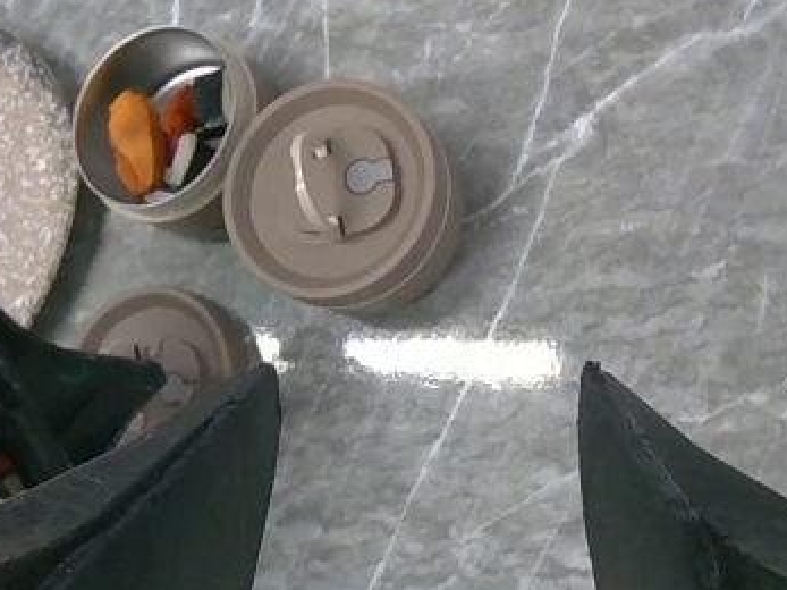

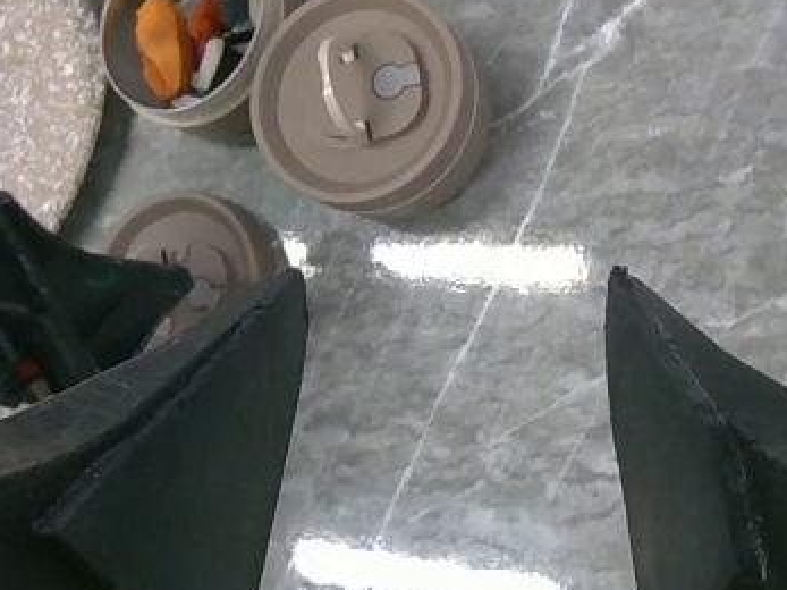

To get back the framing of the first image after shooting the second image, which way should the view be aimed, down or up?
Up
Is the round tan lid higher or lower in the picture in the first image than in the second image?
Lower
